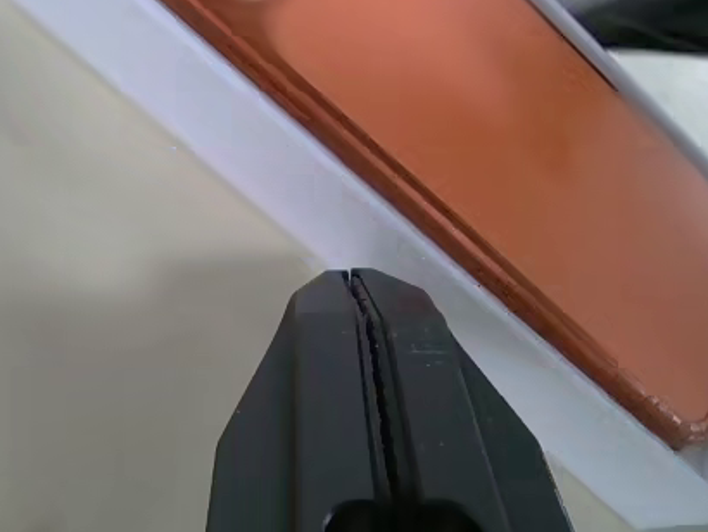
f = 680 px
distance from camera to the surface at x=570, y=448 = 4.9 inches
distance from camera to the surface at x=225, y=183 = 4.4 inches
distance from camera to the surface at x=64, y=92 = 4.1 inches
